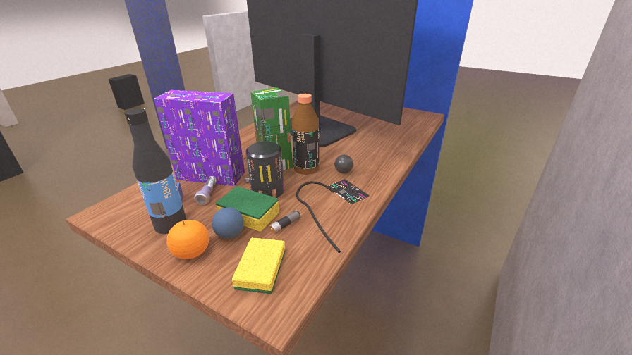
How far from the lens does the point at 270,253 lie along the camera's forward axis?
0.528 metres

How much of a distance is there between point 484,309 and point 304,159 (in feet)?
3.038

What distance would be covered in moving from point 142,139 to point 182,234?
6.59 inches

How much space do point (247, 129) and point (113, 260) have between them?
915mm

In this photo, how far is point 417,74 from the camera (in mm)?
1110

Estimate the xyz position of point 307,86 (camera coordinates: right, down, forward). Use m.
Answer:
(-0.025, -0.264, 0.928)

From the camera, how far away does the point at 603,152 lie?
0.567 meters

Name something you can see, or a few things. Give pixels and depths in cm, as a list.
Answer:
- sponge [259,265]: 50.5 cm
- ball [227,222]: 56.2 cm
- bolt [204,194]: 66.7 cm

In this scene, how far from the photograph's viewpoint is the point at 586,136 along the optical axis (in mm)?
695

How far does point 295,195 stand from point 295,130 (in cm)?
14.9

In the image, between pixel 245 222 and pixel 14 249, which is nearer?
pixel 245 222

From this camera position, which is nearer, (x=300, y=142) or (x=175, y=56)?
(x=300, y=142)

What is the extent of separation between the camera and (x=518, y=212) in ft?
5.438

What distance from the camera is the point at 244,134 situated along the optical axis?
0.990 m

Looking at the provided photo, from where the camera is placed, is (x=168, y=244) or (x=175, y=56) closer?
(x=168, y=244)

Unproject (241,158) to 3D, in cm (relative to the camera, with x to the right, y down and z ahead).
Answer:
(-17.8, -4.6, 76.7)

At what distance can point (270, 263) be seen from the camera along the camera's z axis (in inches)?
20.08

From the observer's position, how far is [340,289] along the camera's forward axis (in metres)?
1.254
